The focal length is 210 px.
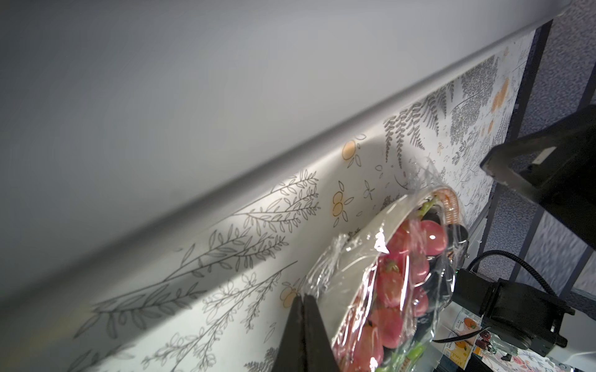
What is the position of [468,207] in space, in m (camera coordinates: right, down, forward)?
(0.324, 0.041, 0.405)

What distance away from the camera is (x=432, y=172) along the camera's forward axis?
0.233m

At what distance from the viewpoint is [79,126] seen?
55 millimetres

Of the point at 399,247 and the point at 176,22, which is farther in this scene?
the point at 399,247

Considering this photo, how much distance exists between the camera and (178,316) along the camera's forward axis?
0.288 feet

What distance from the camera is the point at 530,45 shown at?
15.48 inches

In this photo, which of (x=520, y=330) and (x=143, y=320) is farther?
(x=520, y=330)

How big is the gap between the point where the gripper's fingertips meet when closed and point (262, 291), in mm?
29

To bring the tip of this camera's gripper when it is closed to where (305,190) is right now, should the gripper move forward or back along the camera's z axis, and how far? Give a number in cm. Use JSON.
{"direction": "forward", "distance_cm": 2.1}

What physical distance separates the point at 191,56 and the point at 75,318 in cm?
8.6

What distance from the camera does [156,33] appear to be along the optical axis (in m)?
0.060

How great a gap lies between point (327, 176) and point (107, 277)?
0.102 metres

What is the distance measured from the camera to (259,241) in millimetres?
105

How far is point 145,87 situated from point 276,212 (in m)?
0.069

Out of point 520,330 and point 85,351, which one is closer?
point 85,351

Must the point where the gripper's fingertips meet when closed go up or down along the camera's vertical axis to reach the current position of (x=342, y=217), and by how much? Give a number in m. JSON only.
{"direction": "up", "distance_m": 0.029}

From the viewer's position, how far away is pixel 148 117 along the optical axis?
64mm

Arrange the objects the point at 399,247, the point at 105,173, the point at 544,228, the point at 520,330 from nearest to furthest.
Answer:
the point at 105,173 → the point at 399,247 → the point at 520,330 → the point at 544,228

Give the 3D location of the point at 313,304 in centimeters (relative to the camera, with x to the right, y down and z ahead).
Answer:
(0.5, 4.6, 8.5)

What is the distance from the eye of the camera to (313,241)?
0.131 metres

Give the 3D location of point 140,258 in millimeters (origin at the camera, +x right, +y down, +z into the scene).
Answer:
(-56, 24, 73)

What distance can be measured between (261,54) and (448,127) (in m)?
0.231

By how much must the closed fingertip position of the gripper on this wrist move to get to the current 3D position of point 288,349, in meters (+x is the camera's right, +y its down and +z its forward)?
(-0.004, -0.003, -0.031)

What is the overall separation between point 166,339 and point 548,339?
1.597 feet

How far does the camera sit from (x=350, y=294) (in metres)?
0.109

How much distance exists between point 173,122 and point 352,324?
0.400 feet

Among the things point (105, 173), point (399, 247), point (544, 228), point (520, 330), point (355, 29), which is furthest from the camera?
point (544, 228)
